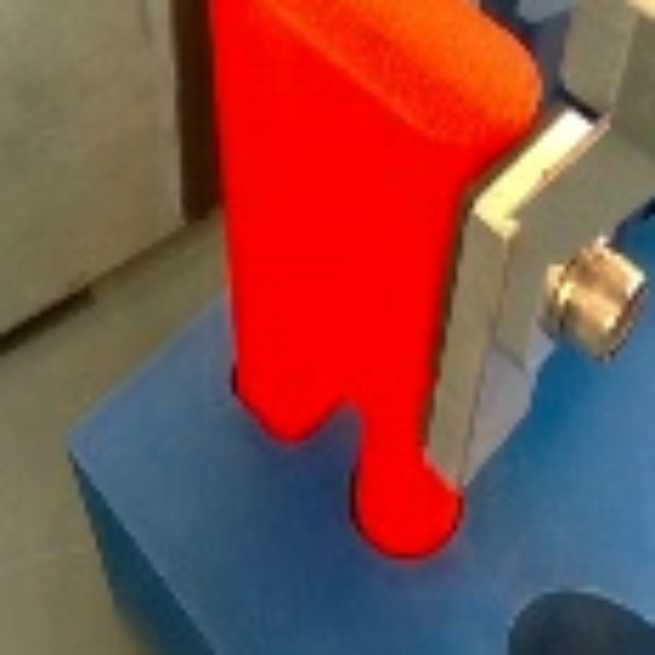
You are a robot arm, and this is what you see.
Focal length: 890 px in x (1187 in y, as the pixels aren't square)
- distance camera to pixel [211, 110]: 6.0 inches
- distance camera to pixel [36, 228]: 10.4 inches
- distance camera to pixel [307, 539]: 6.6 inches
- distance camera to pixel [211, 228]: 11.4 inches
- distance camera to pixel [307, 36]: 5.0 inches
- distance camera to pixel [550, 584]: 6.5 inches
